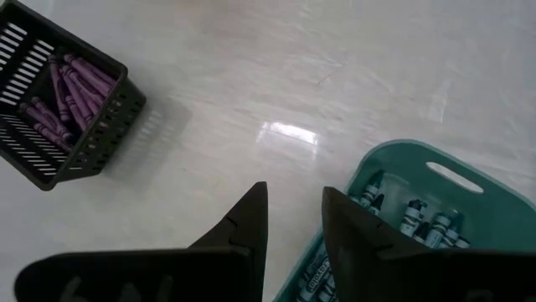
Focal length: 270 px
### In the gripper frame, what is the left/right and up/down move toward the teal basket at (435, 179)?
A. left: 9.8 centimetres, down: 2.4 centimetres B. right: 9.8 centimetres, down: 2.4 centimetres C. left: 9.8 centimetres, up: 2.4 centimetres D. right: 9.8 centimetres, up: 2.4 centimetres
B.

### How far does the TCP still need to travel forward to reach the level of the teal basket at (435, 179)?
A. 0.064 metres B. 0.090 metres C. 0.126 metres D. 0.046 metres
A.

